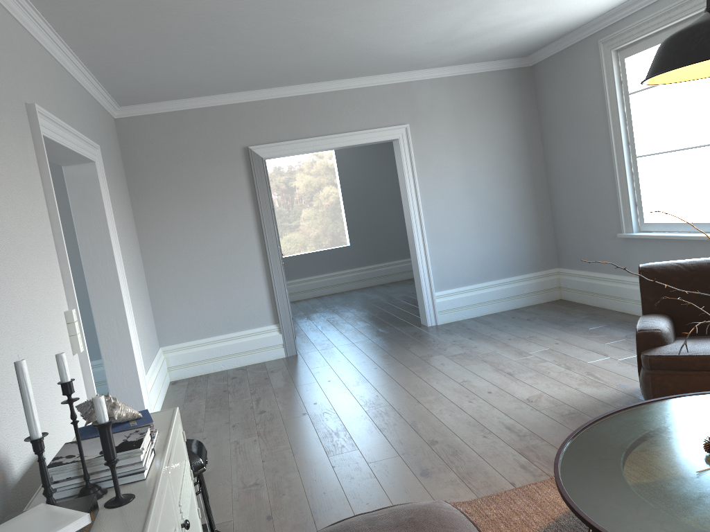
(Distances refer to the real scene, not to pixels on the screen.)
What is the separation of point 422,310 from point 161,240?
9.41 feet

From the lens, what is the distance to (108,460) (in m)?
1.66

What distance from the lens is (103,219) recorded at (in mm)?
4543

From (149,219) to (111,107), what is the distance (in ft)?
3.64

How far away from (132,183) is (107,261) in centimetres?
169

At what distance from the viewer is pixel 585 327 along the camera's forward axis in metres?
5.63

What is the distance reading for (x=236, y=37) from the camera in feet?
14.1

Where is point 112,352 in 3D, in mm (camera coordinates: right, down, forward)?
(-1818, 683, 4612)

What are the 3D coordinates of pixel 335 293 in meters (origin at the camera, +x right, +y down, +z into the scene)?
(-0.33, 0.54, 10.58)

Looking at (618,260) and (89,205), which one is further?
(618,260)

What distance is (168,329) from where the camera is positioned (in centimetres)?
619

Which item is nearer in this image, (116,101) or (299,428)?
(299,428)

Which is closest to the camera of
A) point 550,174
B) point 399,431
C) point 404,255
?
point 399,431

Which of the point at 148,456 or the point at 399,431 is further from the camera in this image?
the point at 399,431

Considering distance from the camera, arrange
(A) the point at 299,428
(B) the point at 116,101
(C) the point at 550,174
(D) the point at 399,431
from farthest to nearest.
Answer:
(C) the point at 550,174
(B) the point at 116,101
(A) the point at 299,428
(D) the point at 399,431

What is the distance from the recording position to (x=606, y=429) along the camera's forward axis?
226 centimetres

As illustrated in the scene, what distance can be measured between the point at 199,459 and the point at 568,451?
1576mm

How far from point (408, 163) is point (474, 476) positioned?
4.09m

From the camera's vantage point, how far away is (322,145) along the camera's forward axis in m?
6.39

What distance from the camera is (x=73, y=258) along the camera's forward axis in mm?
5962

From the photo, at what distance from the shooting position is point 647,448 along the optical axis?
2.06 meters

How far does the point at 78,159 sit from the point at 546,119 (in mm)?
4810

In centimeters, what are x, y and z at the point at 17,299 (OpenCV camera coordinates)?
(-132, 15, 241)
